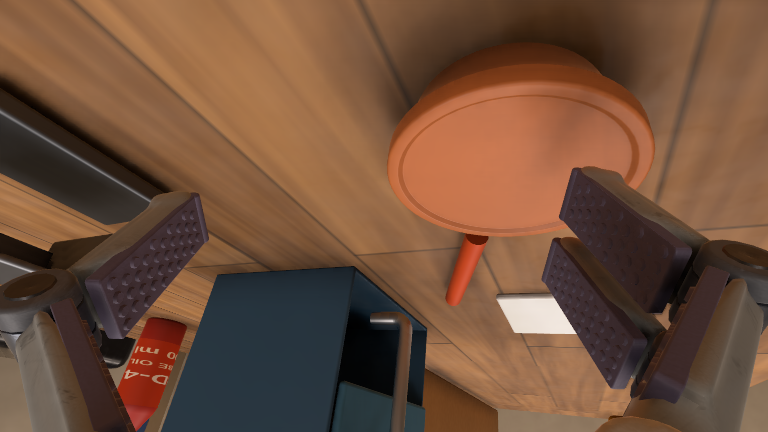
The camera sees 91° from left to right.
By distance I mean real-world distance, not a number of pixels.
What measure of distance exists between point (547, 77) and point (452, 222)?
0.314ft

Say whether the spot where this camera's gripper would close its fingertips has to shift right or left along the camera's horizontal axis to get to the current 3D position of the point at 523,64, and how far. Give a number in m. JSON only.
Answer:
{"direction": "right", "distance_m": 0.046}

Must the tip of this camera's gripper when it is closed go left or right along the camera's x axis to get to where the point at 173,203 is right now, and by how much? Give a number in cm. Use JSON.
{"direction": "left", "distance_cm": 6.3}

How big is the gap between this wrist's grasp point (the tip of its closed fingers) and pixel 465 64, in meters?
0.07

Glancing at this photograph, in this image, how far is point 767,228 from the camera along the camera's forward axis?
22.8 centimetres

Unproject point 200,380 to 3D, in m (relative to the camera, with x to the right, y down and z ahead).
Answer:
(-0.177, 0.159, 0.365)

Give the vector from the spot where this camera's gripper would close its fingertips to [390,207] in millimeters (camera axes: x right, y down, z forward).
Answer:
(6, -8, 129)

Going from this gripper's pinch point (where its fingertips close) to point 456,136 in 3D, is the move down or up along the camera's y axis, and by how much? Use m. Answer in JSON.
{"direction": "up", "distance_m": 0.032}

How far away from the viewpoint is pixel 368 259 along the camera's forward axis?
34.3 cm

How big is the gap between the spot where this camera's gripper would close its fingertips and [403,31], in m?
0.07

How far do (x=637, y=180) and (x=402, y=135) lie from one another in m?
0.10

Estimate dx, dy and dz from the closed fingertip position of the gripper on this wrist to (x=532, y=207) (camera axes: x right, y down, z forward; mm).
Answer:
(72, -6, 49)

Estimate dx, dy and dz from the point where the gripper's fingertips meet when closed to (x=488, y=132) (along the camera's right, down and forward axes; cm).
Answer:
(4.0, -3.3, 1.0)

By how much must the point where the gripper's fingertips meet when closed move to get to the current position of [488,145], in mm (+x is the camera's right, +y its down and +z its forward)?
(42, -29, 16)

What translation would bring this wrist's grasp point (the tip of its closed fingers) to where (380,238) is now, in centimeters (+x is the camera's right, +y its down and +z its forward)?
(-0.2, 1.6, 17.3)

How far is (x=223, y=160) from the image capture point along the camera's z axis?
0.23 meters

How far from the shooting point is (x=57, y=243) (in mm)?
263

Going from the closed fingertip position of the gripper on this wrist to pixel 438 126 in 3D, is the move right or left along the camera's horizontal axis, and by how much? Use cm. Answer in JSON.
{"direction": "right", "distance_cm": 2.1}

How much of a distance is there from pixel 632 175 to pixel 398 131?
0.308 ft

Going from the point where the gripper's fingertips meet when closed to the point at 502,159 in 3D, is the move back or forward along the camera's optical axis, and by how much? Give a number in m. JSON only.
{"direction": "forward", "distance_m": 0.022}
